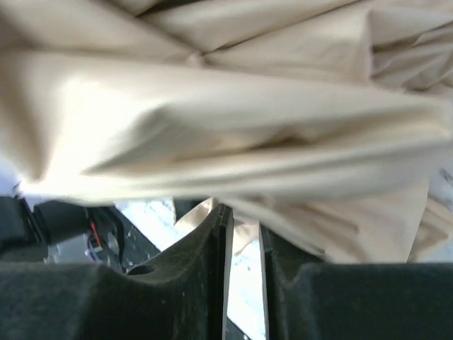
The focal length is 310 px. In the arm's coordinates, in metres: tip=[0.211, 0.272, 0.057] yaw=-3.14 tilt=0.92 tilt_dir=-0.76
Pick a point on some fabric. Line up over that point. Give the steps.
Fabric: at (272, 105)
Where the gripper would land: (298, 188)
Gap right in the picture: about 0.050 m (measured in the arm's xy plane; from this camera angle, the point appears left of the landing spot)
Gap up in the picture: about 0.055 m
Picture right, in the arm's axes = (cos(yaw), sin(yaw)) = (cos(-3.14), sin(-3.14)) = (-1.000, -0.002)
Picture up, in the arm's axes = (-sin(yaw), cos(yaw)) = (0.002, -1.000)
Move = gap right * picture right + gap up * picture up = 0.050 * (-1.000, -0.002) + 0.055 * (0.002, -1.000) = (-0.050, -0.055) m
Target = tip + move = (0.211, 0.272) + (-0.050, -0.055) = (0.161, 0.217) m
Distance to move = sqrt((-0.050)^2 + (-0.055)^2) = 0.074 m
Lined up before moving (within 0.02 m)? 0.074 >= 0.02, so no
